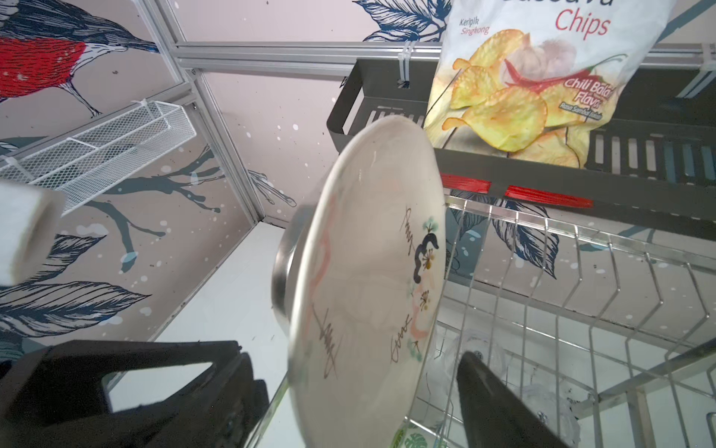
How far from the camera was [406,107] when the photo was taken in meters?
0.353

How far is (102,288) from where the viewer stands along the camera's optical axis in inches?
19.27

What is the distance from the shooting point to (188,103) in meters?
0.536

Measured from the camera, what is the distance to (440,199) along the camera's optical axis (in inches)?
8.63

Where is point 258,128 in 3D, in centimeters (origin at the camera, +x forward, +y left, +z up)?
(57.9, 22.7, 19.9)

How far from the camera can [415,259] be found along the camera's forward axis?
0.648ft

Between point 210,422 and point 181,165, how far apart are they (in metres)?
0.646

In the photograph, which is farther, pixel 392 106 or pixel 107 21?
pixel 107 21

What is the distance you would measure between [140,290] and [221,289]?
15.9 cm

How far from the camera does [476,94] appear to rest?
0.257 metres

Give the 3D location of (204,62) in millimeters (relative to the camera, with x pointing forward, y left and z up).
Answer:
(476, 290, 281)

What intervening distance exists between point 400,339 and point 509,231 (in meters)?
0.402

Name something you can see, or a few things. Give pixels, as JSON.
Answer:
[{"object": "doodled cream plate", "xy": [367, 252]}]

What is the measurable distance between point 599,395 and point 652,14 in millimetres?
411

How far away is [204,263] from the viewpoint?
682 millimetres

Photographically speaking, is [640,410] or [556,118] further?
[640,410]

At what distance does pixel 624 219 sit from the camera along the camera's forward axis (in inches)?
9.19

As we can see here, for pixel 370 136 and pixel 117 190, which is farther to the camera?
pixel 117 190
